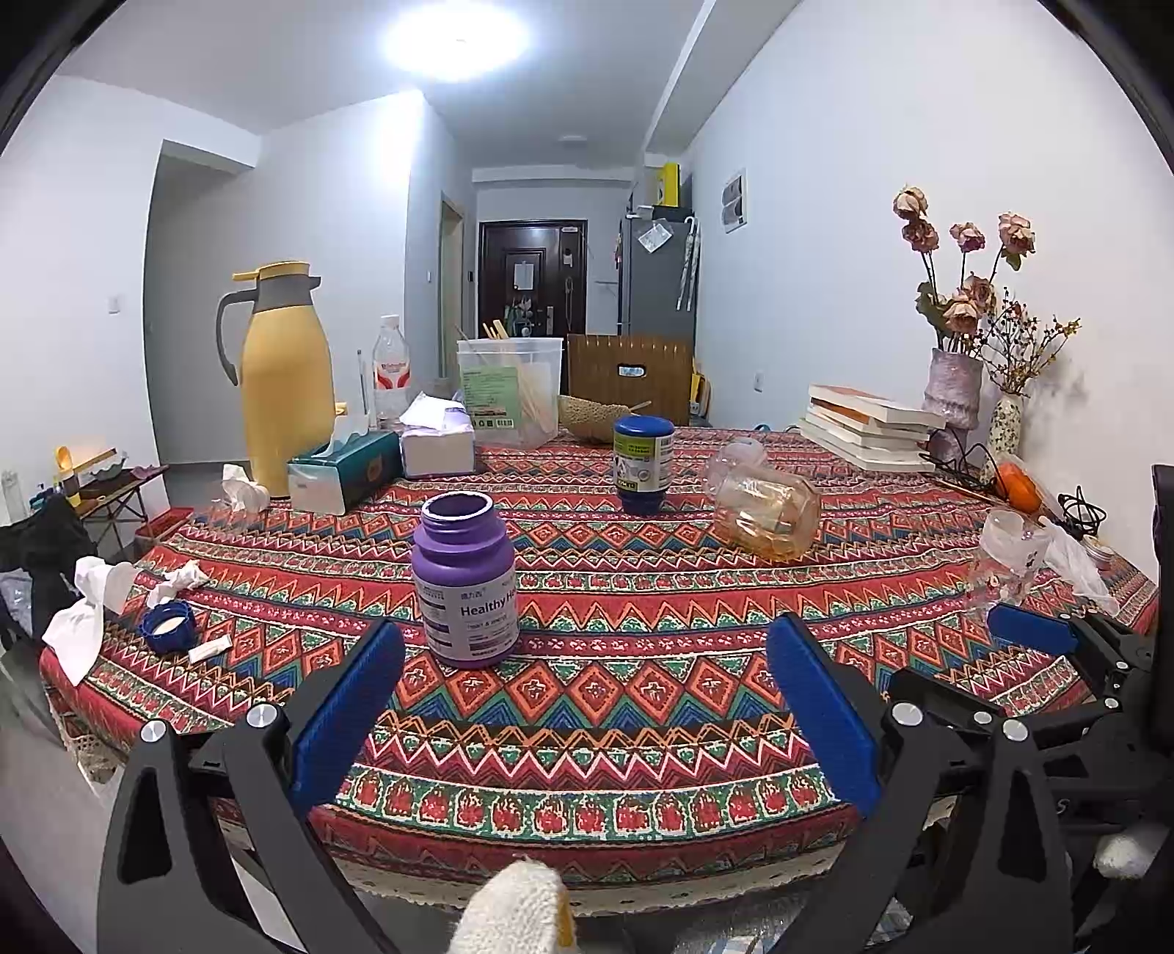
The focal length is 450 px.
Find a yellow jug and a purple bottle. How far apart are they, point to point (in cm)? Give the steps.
Yellow jug: at (283, 382), depth ≈ 46.3 cm
Purple bottle: at (464, 580), depth ≈ 23.6 cm
Offset in the image plane ≈ 36.2 cm
Depth offset = 46.3 − 23.6 = 22.7 cm
Distance = √(offset in the image plane² + depth offset²) = √(36.2² + 22.7²) = 42.7 cm
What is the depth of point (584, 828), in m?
0.162
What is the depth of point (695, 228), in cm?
282.4
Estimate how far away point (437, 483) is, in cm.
56.9
